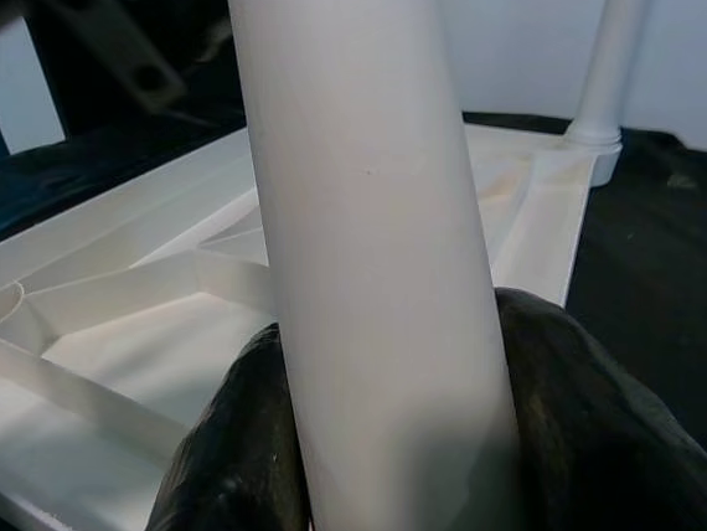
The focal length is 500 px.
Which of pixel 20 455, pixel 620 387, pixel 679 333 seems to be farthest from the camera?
pixel 679 333

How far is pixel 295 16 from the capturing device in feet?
0.22

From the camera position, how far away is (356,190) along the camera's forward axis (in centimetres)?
6.6

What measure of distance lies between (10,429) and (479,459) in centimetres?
21.6

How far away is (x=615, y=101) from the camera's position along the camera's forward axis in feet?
1.27

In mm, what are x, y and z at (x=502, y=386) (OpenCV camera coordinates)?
(21, 17, 70)

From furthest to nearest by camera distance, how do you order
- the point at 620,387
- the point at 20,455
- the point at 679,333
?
the point at 679,333, the point at 20,455, the point at 620,387

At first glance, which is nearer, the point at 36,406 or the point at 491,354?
the point at 491,354

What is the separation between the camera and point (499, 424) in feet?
0.22

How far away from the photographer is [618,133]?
402 millimetres

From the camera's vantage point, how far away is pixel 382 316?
65mm

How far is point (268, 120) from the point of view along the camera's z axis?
0.233 feet

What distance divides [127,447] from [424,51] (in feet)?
0.65

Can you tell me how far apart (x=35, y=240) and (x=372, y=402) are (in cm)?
29.6

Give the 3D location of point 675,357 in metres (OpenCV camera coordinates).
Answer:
(0.183, 0.053, 0.286)

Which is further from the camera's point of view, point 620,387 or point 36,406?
point 36,406

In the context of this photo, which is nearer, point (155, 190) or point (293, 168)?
point (293, 168)

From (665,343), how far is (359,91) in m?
0.30

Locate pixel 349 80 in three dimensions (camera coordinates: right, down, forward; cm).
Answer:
(-0.1, -2.4, 6.6)

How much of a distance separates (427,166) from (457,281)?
0.052 feet

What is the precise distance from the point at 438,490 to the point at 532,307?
0.105 ft

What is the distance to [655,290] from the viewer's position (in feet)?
1.12

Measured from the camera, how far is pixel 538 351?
69 millimetres
